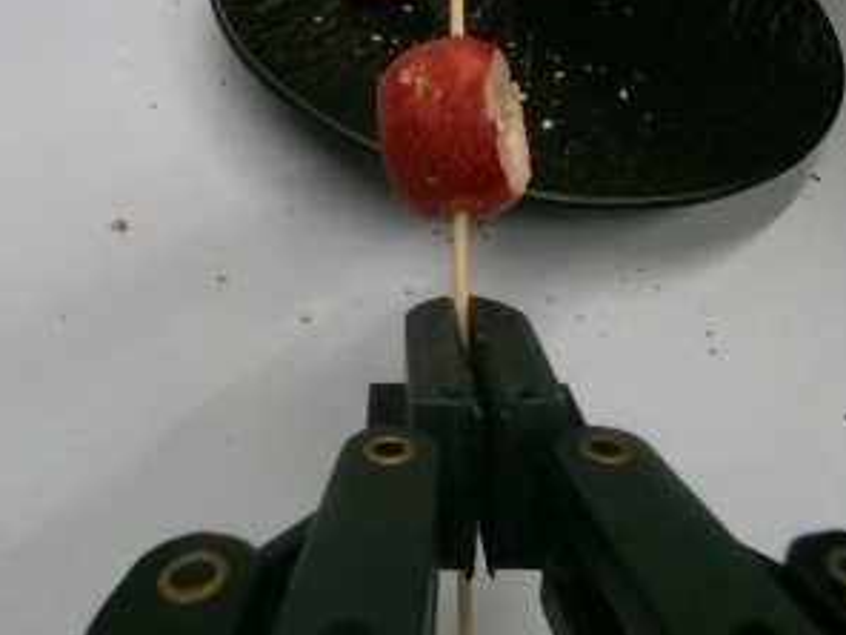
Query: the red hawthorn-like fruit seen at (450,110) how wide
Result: 0.8 in.
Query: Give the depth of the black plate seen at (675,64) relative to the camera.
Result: 8.2 in.
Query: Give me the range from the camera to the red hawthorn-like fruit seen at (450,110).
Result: 3.3 in.
